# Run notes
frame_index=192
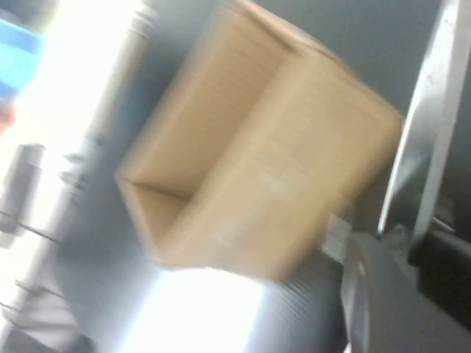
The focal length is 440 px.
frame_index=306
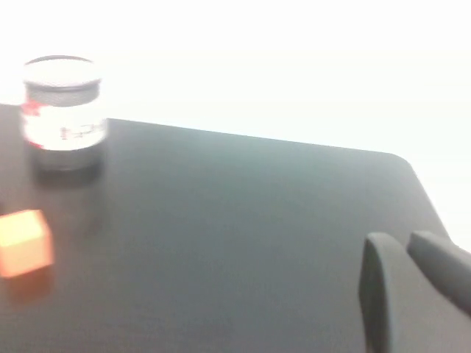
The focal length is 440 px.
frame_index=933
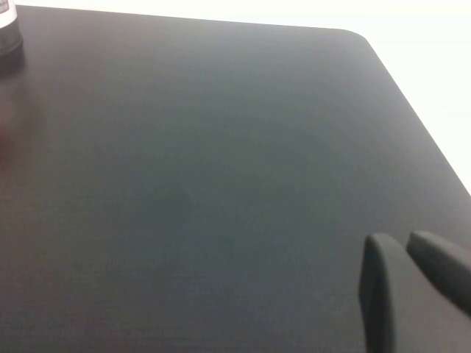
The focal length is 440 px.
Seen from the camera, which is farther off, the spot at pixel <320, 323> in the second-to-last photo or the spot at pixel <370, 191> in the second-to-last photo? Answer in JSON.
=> {"estimate": "spot at pixel <370, 191> in the second-to-last photo"}
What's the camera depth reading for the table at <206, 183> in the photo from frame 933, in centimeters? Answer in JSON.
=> {"estimate_cm": 30.3}
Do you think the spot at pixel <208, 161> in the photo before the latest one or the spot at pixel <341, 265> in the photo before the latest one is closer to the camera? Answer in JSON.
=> {"estimate": "spot at pixel <341, 265> in the photo before the latest one"}
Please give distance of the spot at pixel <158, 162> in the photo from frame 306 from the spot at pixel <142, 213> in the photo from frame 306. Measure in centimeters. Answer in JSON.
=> {"estimate_cm": 11.1}
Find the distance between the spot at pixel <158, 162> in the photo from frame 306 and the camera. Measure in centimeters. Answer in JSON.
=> {"estimate_cm": 53.5}
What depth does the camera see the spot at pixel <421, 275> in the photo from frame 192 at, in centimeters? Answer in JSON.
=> {"estimate_cm": 11.1}
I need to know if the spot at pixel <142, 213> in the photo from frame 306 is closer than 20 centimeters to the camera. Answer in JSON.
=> {"estimate": false}
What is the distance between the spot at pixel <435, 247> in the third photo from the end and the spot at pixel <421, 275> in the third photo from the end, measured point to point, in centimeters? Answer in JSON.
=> {"estimate_cm": 0.9}
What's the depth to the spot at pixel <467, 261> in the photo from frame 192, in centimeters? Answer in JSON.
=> {"estimate_cm": 9.8}
